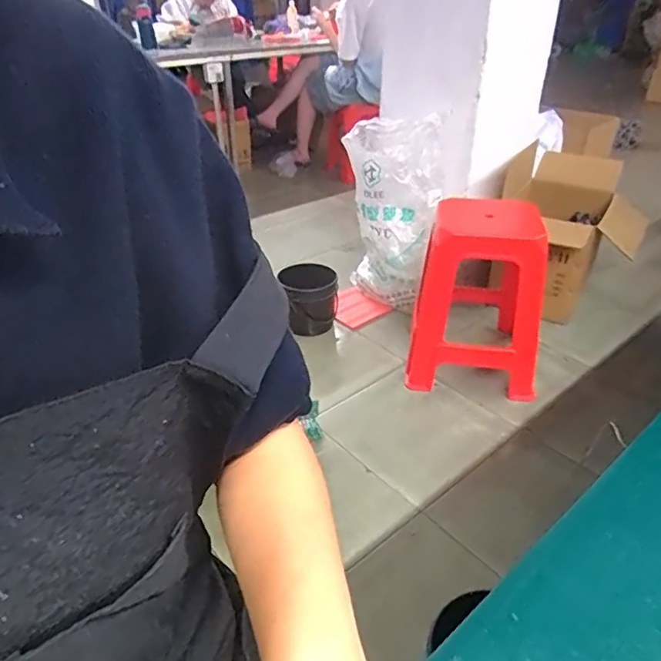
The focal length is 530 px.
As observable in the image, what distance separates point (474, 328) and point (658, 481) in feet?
4.90

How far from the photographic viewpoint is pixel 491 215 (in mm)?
1395

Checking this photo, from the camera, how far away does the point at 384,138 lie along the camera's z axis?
158.6 centimetres

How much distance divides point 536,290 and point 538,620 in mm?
1194

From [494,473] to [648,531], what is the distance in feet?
3.22

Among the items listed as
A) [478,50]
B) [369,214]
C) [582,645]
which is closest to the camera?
[582,645]

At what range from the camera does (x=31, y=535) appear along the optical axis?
19.0 cm

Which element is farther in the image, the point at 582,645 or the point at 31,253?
the point at 582,645

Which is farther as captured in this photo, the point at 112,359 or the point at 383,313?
the point at 383,313

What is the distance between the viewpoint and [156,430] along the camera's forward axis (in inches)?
8.54

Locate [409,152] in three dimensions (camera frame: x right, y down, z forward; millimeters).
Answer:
(232, -522, 1557)

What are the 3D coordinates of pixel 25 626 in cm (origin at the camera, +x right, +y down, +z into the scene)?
(-11.5, 11.2, 20.0)

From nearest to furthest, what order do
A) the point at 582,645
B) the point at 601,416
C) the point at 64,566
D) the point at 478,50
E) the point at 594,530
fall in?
the point at 64,566
the point at 582,645
the point at 594,530
the point at 601,416
the point at 478,50

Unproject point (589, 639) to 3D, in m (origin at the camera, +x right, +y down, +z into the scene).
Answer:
(0.128, 0.152, 0.261)

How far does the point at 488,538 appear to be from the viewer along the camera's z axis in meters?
1.09

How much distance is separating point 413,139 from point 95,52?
4.766 feet

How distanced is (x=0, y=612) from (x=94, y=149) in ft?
0.56

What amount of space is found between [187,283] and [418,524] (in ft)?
3.45

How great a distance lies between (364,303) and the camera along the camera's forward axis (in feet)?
6.21

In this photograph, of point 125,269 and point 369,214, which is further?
point 369,214

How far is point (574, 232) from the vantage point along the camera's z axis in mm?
1559

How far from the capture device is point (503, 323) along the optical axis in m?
1.70

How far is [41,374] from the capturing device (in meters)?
0.19
